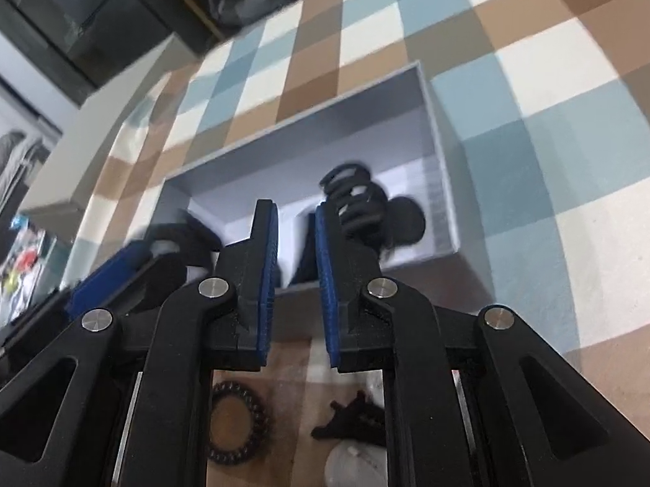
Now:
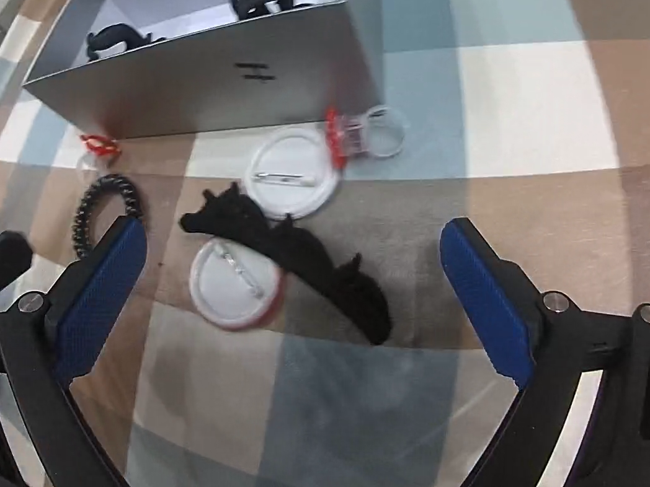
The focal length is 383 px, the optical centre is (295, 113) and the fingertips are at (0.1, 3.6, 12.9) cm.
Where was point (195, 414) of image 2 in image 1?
out of view
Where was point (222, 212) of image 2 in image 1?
[351, 421]
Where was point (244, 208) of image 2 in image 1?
[371, 415]
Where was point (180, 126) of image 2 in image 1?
[295, 336]
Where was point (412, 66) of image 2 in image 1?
[514, 247]
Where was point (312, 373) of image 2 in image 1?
out of view
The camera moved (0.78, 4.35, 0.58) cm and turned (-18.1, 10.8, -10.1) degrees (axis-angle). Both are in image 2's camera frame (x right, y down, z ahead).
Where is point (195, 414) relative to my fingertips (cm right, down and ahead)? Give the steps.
Match in image 1: out of view, so can't triangulate
Estimated depth ≈ 11.2 cm
Right of the camera ≈ -3.9 cm
Down from the camera ≈ 11.8 cm
Offset = (right, down, depth) - fingertips = (-3.9, 11.8, 11.2) - (0.1, 3.6, 12.9) = (-4.0, 8.2, -1.7) cm
Would closing now pinch that exact spot? no
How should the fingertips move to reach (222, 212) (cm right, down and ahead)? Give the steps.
Match in image 1: (351, 421)
Lens distortion: too large to triangulate
Estimated depth ≈ 14.3 cm
Right of the camera = (x - centre x) × depth / focal length = (222 - 295) × 14.3 / 383 = -2.7 cm
Down from the camera = (y - centre y) × depth / focal length = (212 - 113) × 14.3 / 383 = 3.7 cm
Offset = (right, down, depth) - fingertips = (-2.7, 3.7, 14.3) - (0.1, 3.6, 12.9) = (-2.8, 0.1, 1.4) cm
Would closing now pinch that exact spot? maybe
